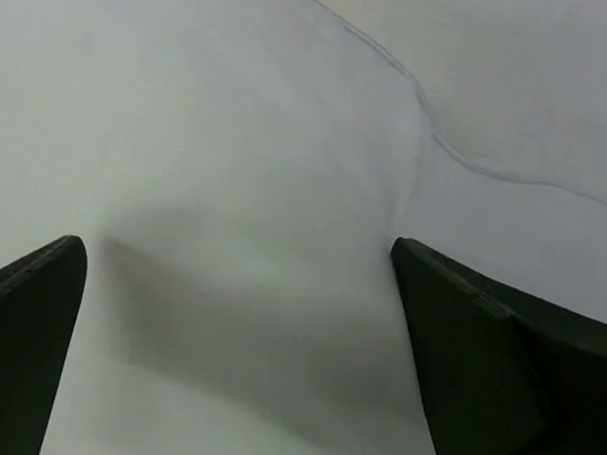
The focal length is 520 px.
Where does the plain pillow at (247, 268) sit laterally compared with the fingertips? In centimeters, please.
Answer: Right: 0.7 centimetres.
